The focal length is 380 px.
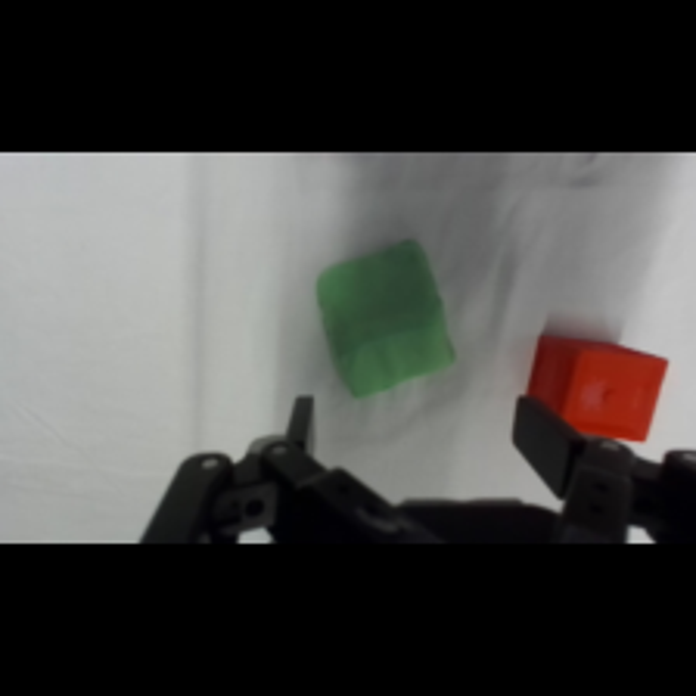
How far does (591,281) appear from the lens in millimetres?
271

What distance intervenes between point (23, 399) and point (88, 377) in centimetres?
6.0

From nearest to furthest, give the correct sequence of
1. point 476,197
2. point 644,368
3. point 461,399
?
point 644,368
point 476,197
point 461,399

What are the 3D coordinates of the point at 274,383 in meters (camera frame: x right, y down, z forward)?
(-0.058, 0.024, 0.296)

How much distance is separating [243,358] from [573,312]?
0.249 m

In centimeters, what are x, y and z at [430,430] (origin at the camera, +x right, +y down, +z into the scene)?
(6.4, 6.2, 29.8)

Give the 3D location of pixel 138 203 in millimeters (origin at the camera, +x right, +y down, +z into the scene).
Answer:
(-153, -108, 272)

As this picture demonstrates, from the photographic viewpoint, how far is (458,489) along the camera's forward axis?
0.308 meters

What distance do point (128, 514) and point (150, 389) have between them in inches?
4.60

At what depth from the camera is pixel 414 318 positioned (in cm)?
24.1

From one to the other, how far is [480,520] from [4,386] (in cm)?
37.8

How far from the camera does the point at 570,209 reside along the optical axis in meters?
0.262

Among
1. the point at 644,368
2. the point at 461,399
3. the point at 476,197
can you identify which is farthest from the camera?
the point at 461,399

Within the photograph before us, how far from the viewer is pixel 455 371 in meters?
0.287

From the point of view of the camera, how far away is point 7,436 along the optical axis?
31.3 centimetres

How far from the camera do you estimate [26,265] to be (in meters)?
0.284

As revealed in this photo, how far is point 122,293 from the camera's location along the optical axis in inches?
11.24

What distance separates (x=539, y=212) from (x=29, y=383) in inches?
16.20

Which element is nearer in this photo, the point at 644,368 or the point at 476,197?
the point at 644,368

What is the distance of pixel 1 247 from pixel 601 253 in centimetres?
44.0

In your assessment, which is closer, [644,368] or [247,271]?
[644,368]

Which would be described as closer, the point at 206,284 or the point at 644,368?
the point at 644,368

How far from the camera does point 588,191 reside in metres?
0.259
